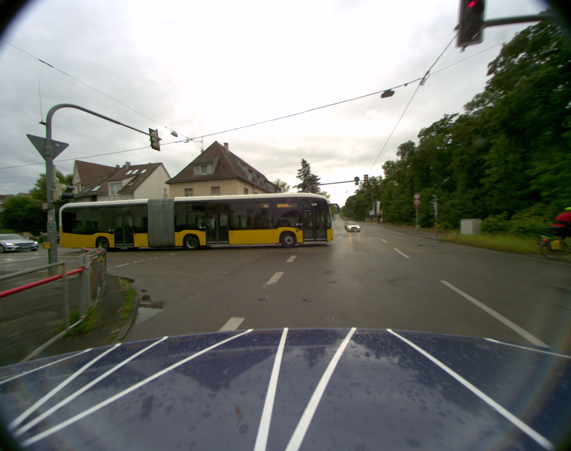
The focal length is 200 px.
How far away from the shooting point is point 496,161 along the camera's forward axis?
17504mm

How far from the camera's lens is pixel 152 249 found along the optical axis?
12.4 meters

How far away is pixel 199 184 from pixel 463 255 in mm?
26825

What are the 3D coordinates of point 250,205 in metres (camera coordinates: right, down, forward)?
(-2.17, -1.34, 11.99)

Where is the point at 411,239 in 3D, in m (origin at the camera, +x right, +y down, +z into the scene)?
(9.26, 0.90, 14.90)

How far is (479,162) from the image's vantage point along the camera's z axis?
25135 mm

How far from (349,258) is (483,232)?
30.6ft

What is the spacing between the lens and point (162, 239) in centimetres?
1226

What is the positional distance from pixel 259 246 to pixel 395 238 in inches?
441

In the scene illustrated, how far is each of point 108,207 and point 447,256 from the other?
1861 centimetres

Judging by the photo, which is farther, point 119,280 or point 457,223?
point 457,223

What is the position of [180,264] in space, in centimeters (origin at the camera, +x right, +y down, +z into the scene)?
(-458, 159, 866)

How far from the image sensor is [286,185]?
2164 inches

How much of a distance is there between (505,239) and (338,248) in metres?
7.77

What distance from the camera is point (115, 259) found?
10.6 meters

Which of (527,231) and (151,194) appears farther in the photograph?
(151,194)

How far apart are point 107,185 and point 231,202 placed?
102 ft

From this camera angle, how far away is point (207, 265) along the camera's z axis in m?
8.16

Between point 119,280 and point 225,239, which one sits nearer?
point 119,280

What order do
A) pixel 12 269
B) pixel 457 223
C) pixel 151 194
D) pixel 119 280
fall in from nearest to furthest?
pixel 119 280 < pixel 12 269 < pixel 457 223 < pixel 151 194

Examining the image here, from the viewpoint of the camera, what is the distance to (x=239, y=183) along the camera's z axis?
1003 inches

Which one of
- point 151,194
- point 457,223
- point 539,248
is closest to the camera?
point 539,248

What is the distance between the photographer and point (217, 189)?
1019 inches
